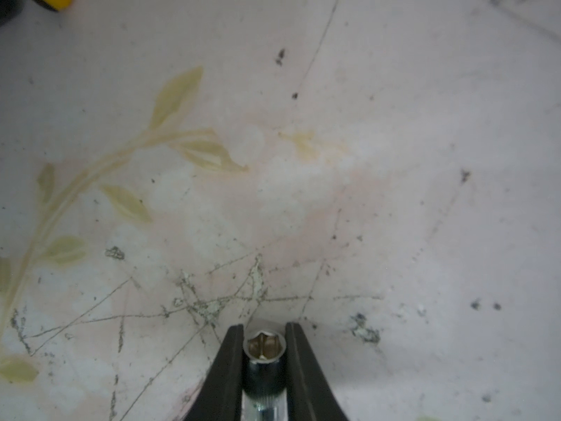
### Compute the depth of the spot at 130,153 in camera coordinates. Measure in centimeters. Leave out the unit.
9.5

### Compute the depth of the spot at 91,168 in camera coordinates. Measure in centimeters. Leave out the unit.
9.8

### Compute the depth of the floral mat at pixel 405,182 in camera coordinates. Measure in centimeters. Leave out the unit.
8.5

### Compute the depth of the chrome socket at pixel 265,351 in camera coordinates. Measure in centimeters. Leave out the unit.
8.3

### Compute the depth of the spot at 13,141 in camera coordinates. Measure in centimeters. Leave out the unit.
10.0

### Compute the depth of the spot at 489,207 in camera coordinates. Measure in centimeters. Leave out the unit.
8.4

